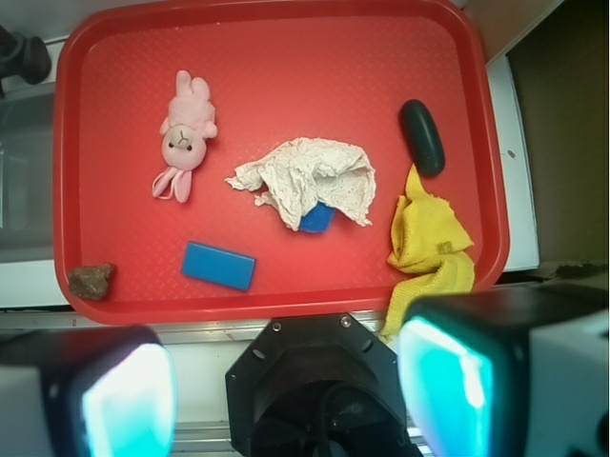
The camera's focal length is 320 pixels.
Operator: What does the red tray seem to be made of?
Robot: Textured plastic
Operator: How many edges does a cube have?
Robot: Twelve edges
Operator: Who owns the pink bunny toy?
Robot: I can't tell who owns it from the photo.
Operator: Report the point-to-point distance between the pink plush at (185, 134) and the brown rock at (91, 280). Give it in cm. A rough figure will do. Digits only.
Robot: 15
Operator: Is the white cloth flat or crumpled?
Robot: Crumpled
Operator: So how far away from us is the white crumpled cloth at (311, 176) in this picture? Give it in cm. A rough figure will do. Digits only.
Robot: 25
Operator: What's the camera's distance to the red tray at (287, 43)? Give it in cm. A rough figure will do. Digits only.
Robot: 30
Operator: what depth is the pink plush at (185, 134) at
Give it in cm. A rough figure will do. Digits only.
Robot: 26
